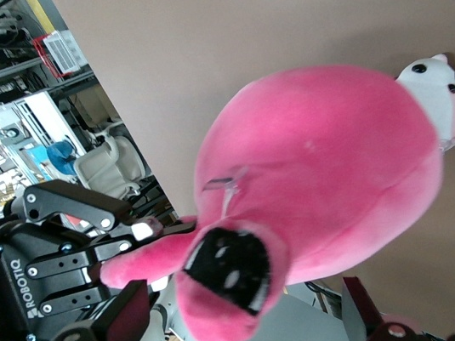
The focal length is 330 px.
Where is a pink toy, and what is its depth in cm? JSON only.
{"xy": [319, 166], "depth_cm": 17.2}
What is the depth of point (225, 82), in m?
0.80
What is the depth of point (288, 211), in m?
0.16
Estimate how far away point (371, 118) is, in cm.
18.2
